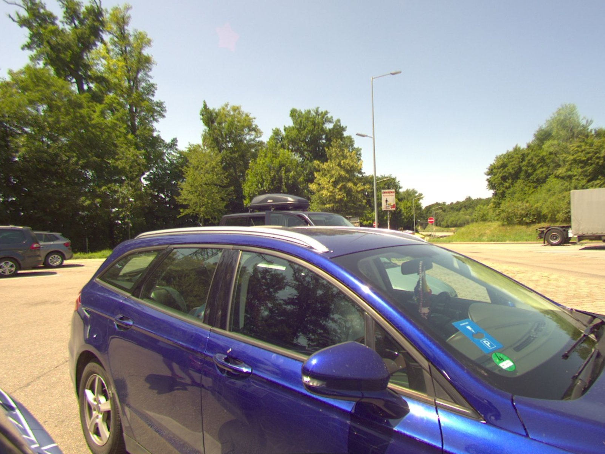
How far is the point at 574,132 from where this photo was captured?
40.2 meters

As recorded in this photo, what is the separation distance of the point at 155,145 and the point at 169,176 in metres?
3.24

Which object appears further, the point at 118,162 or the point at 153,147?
the point at 153,147

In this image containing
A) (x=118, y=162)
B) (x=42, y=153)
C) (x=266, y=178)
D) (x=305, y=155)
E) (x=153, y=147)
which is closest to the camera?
(x=42, y=153)

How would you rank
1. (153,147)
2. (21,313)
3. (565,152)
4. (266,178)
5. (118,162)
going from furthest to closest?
(565,152)
(153,147)
(266,178)
(118,162)
(21,313)

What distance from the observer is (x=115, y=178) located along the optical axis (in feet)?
92.3

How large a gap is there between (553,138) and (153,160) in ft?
155

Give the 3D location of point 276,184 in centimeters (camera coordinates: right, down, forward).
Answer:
(-235, -376, 3453)

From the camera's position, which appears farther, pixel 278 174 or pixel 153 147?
pixel 153 147

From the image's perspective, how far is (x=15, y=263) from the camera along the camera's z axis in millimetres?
13133

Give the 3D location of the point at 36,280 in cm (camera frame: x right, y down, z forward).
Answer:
(-851, 166, 1245)

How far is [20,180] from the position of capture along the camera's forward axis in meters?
25.7

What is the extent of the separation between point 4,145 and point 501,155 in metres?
51.2

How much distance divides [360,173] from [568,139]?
32414mm

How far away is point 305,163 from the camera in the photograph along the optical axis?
6884 centimetres

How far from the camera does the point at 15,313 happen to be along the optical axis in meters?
7.28

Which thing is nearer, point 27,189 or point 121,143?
point 27,189

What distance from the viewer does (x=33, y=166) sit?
24700 mm

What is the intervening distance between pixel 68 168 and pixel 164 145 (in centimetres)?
1854

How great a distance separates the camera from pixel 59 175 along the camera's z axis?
27265mm

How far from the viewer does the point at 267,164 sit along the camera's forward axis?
3524 cm

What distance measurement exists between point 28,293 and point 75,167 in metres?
18.2

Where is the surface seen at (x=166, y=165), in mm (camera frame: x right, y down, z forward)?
(-14198, -6325, 40295)
